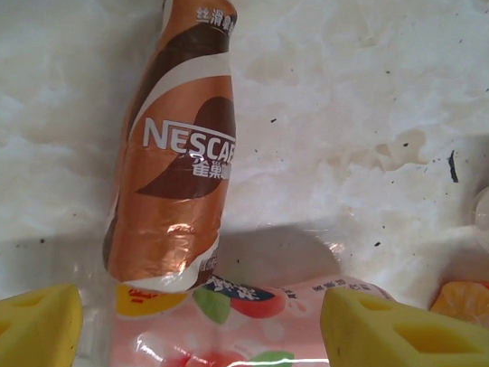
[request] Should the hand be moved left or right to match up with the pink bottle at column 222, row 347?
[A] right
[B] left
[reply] A
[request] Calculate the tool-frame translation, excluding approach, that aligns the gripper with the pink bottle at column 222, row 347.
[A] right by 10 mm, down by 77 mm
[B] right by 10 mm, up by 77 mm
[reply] A
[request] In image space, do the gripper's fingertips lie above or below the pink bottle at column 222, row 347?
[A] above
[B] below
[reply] A
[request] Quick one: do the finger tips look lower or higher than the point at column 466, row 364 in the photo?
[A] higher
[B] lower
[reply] A
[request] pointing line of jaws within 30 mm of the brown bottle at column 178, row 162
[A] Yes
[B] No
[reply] A
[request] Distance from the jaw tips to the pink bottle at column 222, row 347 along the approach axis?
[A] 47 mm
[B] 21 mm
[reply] A
